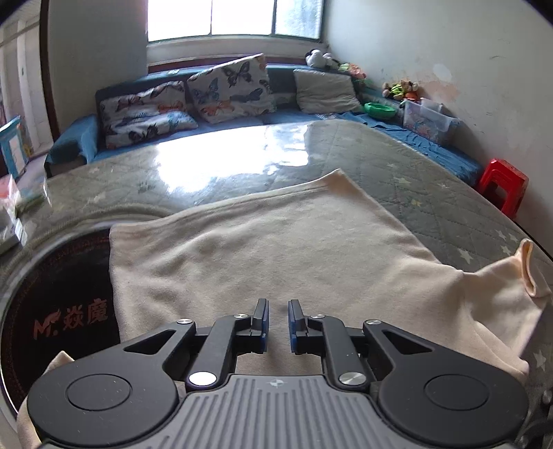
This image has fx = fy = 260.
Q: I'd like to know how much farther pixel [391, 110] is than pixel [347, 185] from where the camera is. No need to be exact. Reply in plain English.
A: The depth of pixel [391, 110] exceeds that of pixel [347, 185] by 147 centimetres.
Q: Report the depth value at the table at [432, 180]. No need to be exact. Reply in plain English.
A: The table at [432, 180] sits 38 centimetres from the camera.
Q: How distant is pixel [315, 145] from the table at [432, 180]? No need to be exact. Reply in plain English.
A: Measured point to point, the table at [432, 180] and pixel [315, 145] are 22 centimetres apart.
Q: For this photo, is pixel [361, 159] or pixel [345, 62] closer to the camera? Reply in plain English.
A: Pixel [361, 159] and pixel [345, 62] differ in depth, and the closer of them is pixel [361, 159].
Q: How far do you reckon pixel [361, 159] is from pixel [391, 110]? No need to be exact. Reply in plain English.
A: A straight line from pixel [361, 159] to pixel [391, 110] would be 184 centimetres long.
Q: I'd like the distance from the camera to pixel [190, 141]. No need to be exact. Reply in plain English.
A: The z-distance from the camera to pixel [190, 141] is 42 centimetres.
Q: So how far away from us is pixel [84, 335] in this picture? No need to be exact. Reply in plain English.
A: The camera depth at pixel [84, 335] is 15 centimetres.
